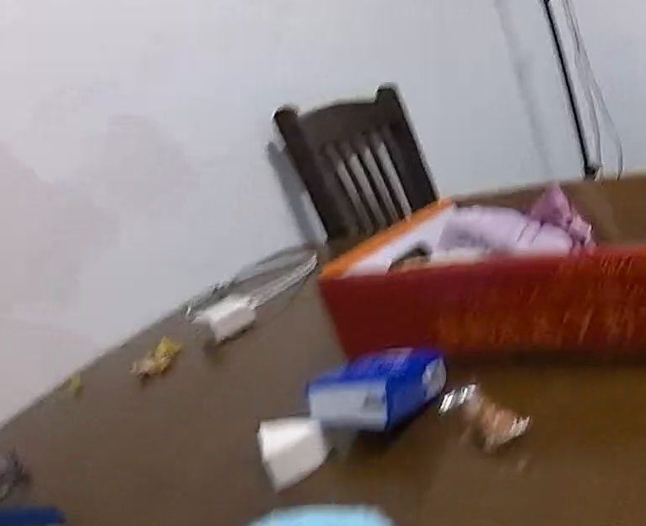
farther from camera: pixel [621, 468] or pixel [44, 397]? pixel [44, 397]
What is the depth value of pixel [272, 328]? 637mm
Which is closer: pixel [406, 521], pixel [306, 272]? pixel [406, 521]
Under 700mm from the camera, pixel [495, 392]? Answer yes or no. yes
